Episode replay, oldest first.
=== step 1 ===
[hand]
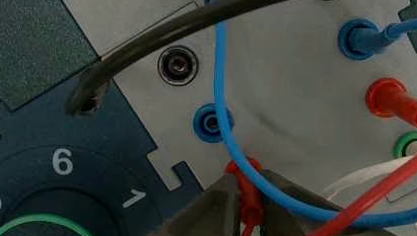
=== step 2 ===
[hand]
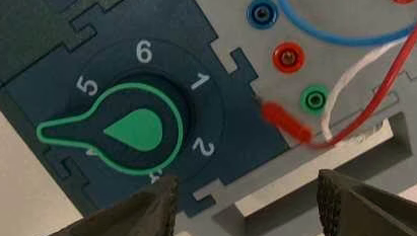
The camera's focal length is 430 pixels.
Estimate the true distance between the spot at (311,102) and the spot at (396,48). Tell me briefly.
Roughly 0.043 metres.
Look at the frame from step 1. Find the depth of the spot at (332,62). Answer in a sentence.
It's about 0.144 metres away.
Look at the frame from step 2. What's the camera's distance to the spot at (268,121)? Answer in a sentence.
It's 0.200 metres away.
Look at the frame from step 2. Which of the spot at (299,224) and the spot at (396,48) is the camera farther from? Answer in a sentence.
The spot at (299,224) is further away.
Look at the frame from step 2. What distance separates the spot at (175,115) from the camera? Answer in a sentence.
It's 0.183 metres away.
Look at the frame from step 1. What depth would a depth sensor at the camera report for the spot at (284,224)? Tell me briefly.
Around 0.104 metres.
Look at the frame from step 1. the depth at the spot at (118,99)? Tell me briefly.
About 0.149 metres.
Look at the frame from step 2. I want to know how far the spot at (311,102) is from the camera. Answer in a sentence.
I'd estimate 0.194 metres.
